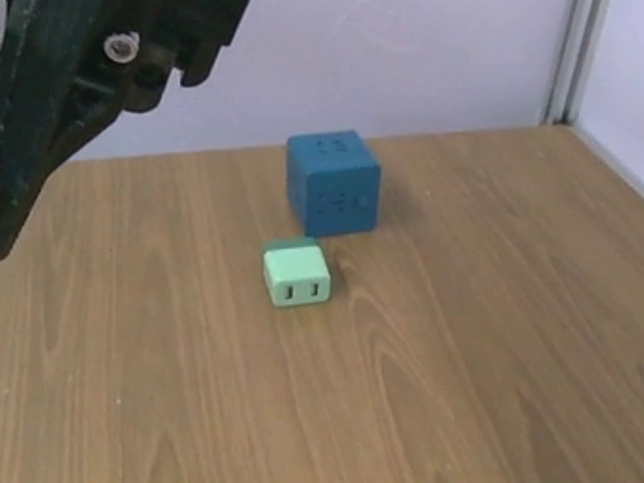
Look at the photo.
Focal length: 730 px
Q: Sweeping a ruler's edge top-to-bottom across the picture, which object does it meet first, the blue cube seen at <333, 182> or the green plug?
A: the blue cube
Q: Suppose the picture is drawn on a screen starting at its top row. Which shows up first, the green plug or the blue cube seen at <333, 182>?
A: the blue cube
